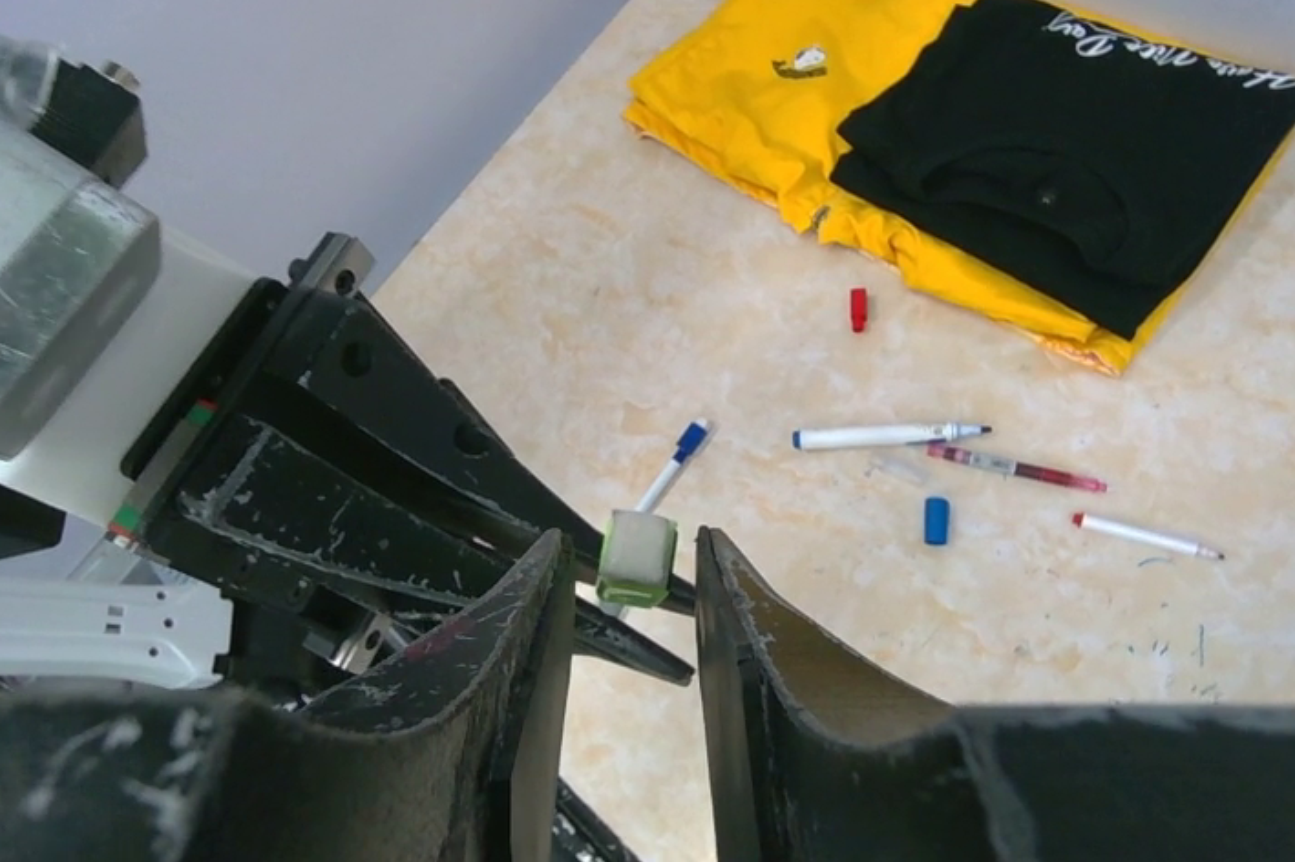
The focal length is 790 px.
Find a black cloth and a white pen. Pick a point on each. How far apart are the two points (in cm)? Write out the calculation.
Black cloth: pixel (1067, 143), depth ≈ 57.8 cm
White pen: pixel (895, 435), depth ≈ 57.3 cm
Gap across the image ≈ 25.2 cm
Depth gap = 57.8 - 57.3 = 0.5 cm
Distance = √(gap across the image² + depth gap²) = √(25.2² + 0.5²) = 25.2 cm
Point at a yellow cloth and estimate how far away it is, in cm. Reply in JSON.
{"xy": [749, 90], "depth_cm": 71.4}
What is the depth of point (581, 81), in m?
0.81
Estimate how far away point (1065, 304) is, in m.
0.55
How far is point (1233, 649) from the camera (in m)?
0.47
